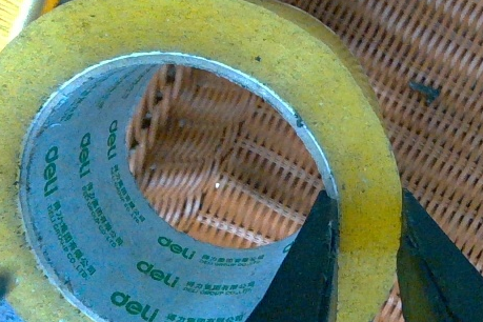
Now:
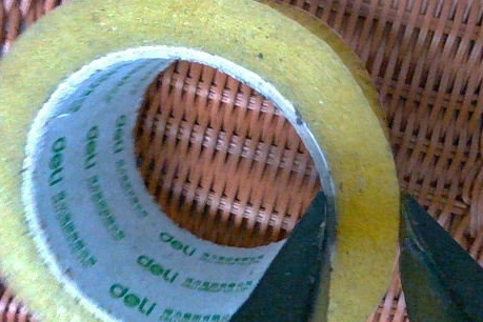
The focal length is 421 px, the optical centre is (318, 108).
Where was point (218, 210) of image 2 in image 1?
hidden
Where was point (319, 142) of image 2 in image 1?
moved
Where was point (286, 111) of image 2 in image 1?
moved
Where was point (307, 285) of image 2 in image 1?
on the gripper
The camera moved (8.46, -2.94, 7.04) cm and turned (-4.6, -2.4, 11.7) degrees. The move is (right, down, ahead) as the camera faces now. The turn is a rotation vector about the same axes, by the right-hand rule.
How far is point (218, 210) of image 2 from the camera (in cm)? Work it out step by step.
Match in image 1: hidden, so can't triangulate
Depth ≈ 16.0 cm
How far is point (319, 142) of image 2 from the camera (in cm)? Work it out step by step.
Match in image 1: it moved, so can't triangulate
Depth ≈ 9.7 cm
